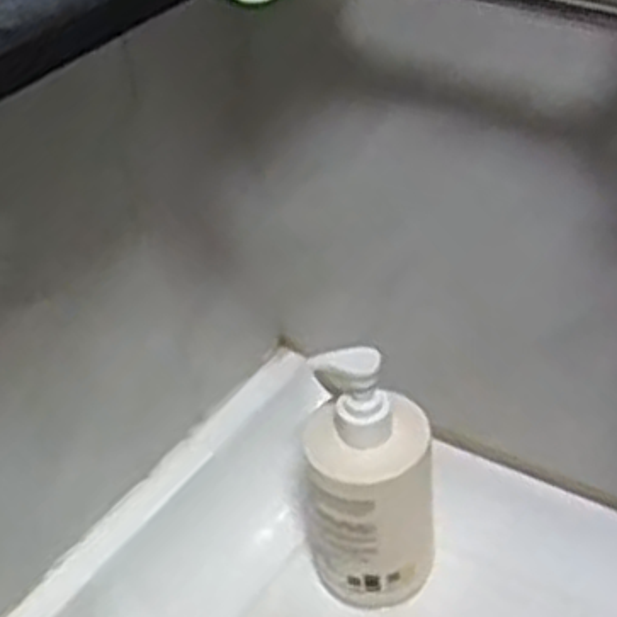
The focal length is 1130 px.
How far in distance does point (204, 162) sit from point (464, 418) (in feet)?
0.799

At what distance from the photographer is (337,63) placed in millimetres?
678

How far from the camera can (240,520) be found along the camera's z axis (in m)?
0.779

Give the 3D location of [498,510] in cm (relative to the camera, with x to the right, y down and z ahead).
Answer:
(12.8, 13.6, 74.8)

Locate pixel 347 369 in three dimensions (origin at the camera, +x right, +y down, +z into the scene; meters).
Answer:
(0.023, 0.035, 0.647)

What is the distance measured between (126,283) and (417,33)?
0.786 ft

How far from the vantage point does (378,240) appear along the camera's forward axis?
73.5 centimetres

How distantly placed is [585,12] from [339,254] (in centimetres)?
30.2

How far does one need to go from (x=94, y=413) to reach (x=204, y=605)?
142mm

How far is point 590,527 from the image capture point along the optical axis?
0.723m

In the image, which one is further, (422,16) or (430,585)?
(430,585)

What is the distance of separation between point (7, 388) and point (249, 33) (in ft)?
0.816

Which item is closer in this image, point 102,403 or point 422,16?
point 422,16

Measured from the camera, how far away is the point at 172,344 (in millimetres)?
751

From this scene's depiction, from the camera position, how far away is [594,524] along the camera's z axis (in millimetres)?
723

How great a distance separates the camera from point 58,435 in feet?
2.346

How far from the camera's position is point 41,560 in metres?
0.709

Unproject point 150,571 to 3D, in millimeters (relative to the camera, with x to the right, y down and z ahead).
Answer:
(-97, 164, 726)

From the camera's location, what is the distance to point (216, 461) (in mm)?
778

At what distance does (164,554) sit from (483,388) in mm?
230
